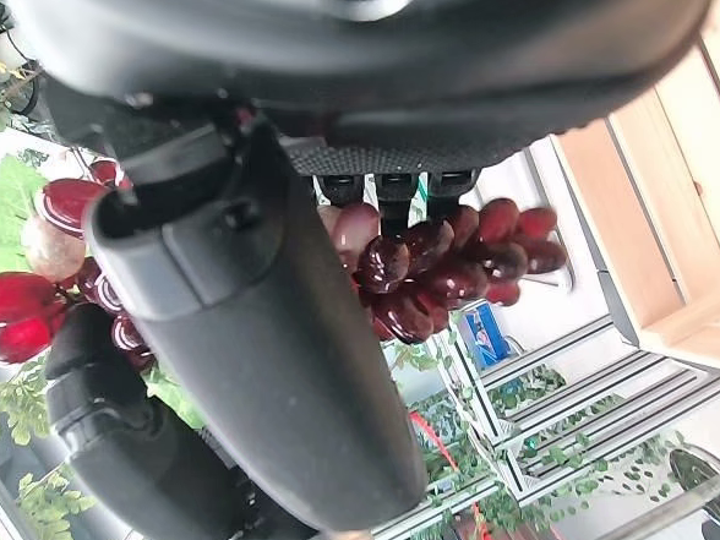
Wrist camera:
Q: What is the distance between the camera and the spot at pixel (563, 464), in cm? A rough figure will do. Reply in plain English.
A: Seen from the camera, the spot at pixel (563, 464) lies at a depth of 91 cm.
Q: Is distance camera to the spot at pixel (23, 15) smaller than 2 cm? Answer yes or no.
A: No.
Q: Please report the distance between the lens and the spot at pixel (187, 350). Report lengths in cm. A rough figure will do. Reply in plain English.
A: In this image, the depth of the spot at pixel (187, 350) is roughly 6 cm.
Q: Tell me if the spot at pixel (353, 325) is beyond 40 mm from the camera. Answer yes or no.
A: Yes.
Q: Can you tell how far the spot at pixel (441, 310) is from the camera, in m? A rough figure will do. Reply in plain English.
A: Relative to the camera, the spot at pixel (441, 310) sits at a depth of 0.16 m.
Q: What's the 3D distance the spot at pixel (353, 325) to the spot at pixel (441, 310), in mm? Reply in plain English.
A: As the crow flies, the spot at pixel (353, 325) to the spot at pixel (441, 310) is 90 mm.
